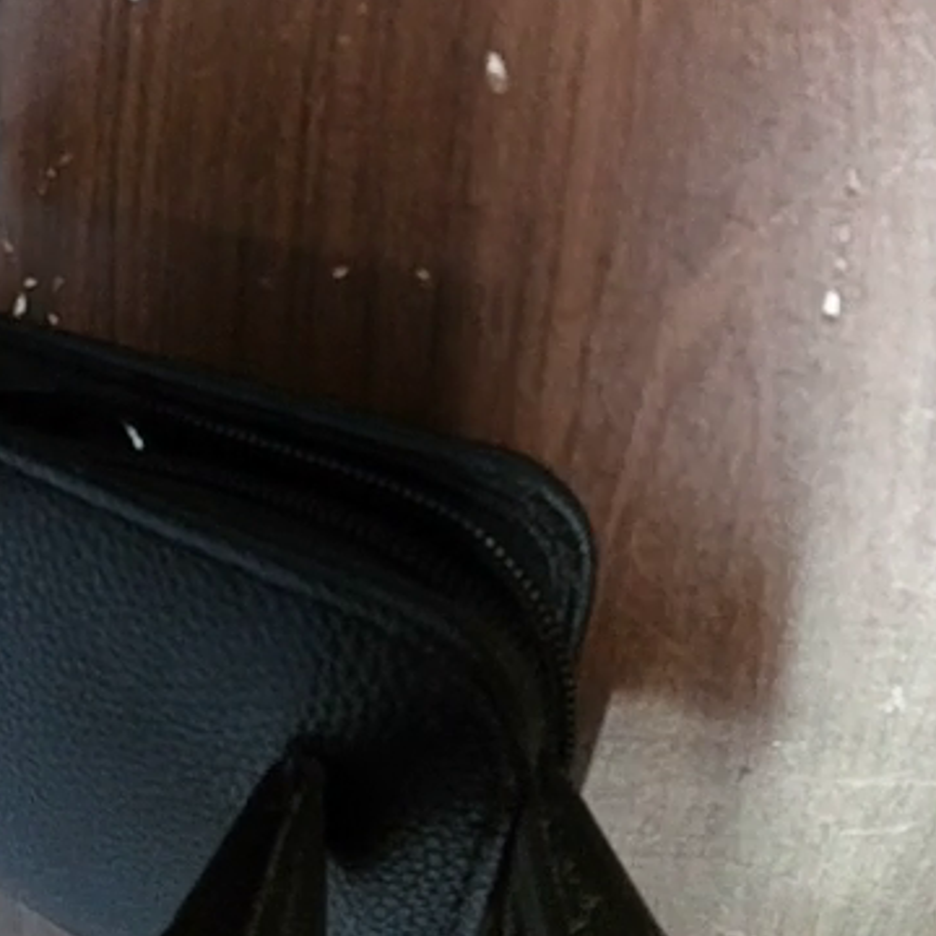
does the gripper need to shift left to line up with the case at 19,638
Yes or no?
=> yes
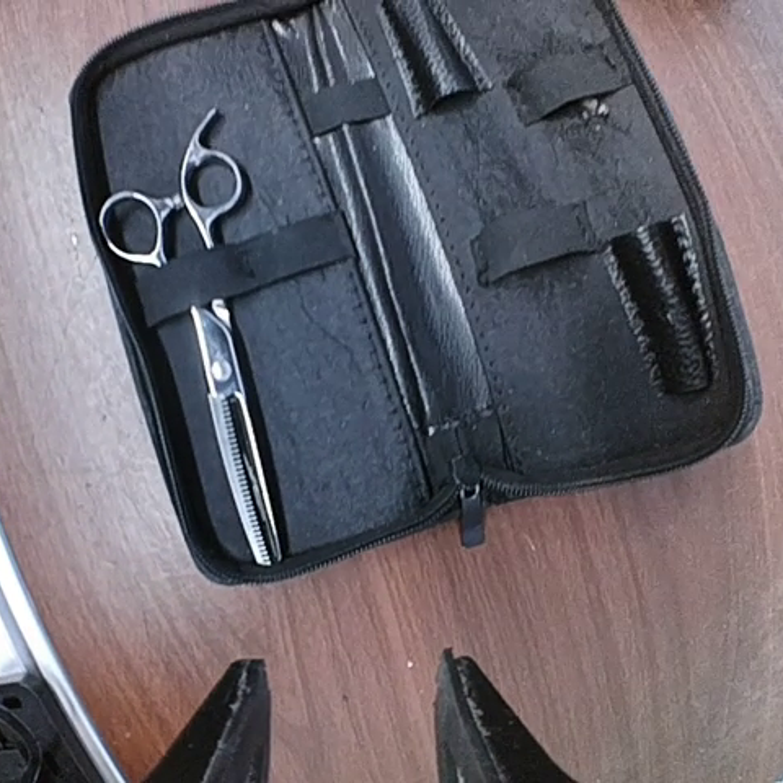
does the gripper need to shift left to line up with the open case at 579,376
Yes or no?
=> no
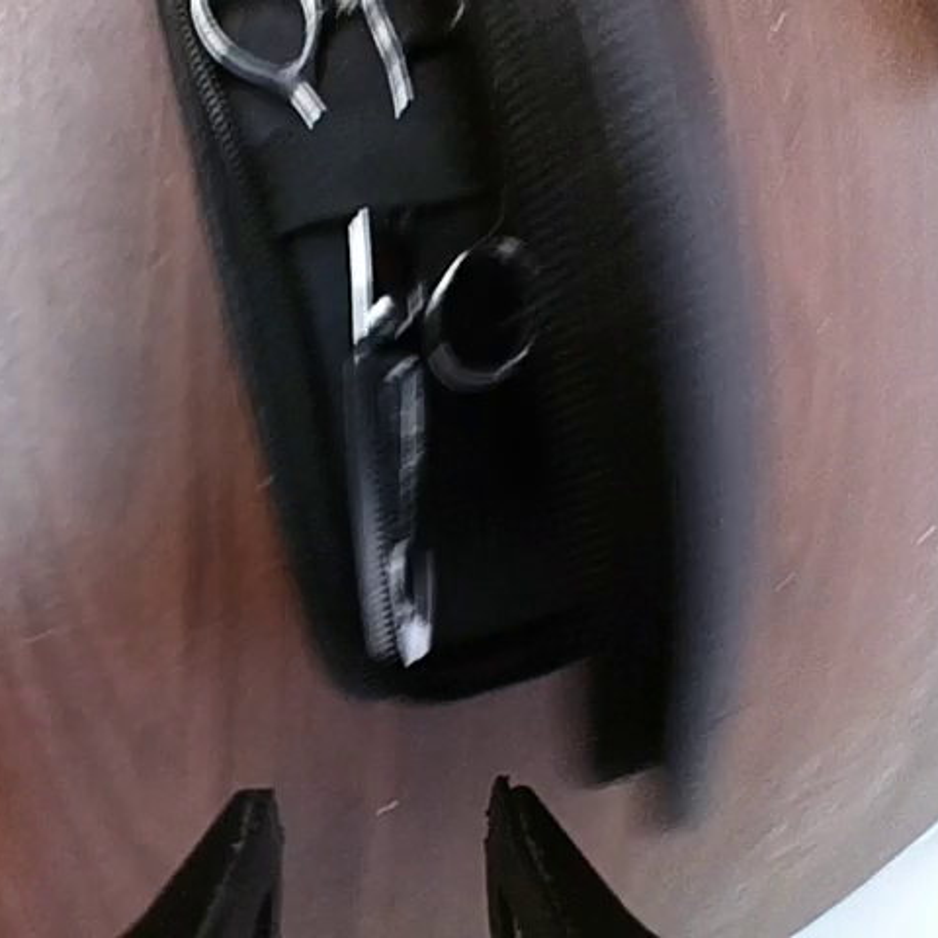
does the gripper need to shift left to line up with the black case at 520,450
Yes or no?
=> no
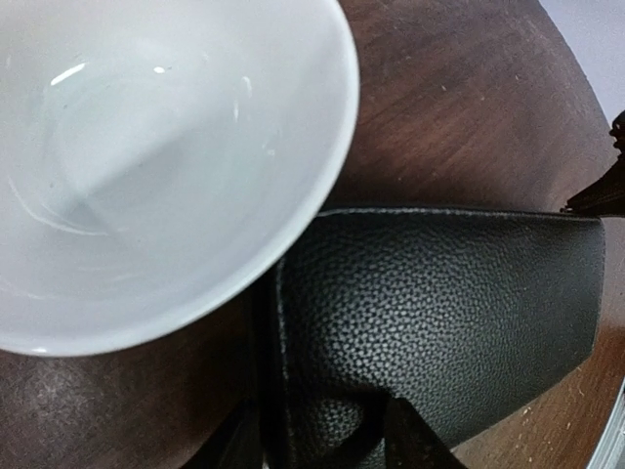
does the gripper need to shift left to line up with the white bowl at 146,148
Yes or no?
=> yes
